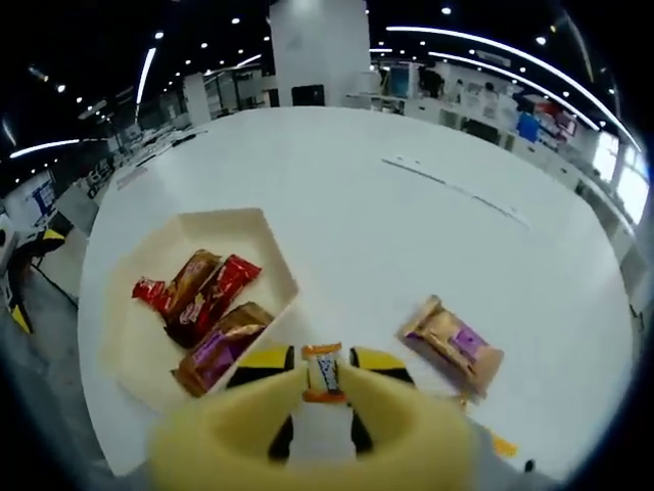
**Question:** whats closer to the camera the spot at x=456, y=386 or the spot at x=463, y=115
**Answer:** spot at x=456, y=386

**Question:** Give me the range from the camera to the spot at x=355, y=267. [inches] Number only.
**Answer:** 7.4

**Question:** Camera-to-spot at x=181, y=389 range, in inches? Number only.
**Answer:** 4.2

